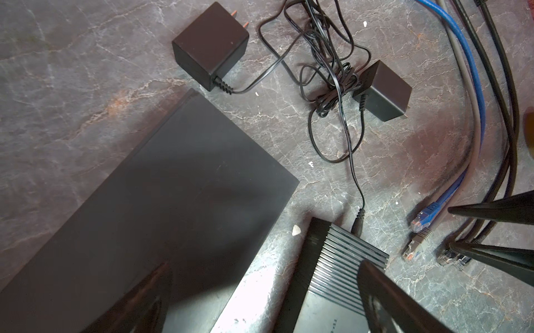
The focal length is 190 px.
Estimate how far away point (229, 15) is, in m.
0.147
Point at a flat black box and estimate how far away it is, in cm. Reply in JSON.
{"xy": [150, 202], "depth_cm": 11.6}
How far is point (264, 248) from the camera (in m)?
0.159
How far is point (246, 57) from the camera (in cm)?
17.5
